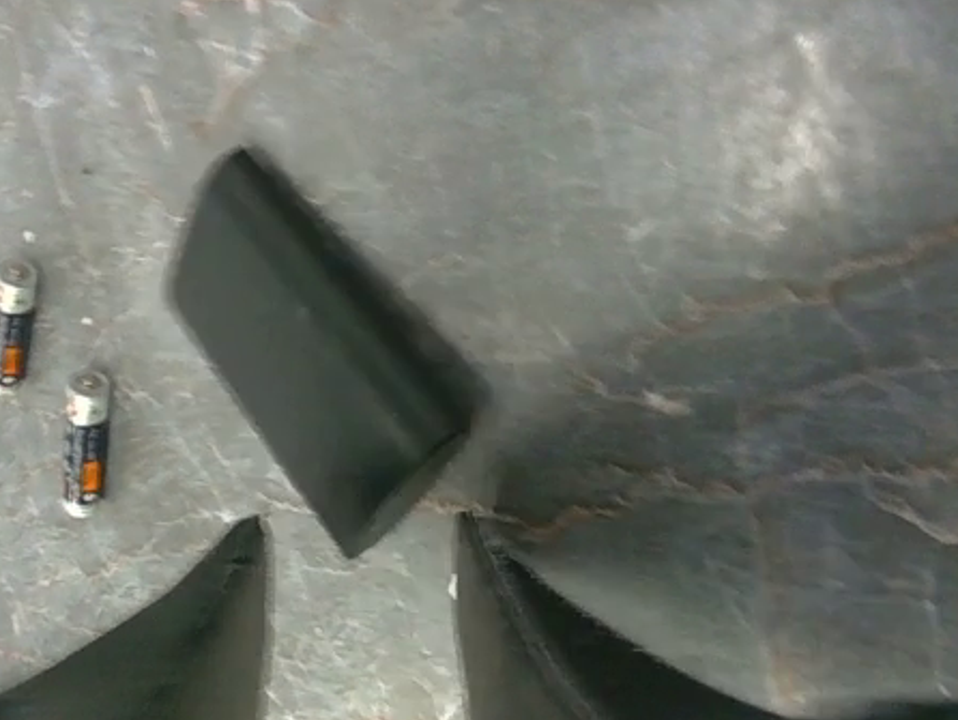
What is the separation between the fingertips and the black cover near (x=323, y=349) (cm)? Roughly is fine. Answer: 3 cm
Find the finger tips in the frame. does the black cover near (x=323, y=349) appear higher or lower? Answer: higher
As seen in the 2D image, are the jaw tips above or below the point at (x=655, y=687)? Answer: above
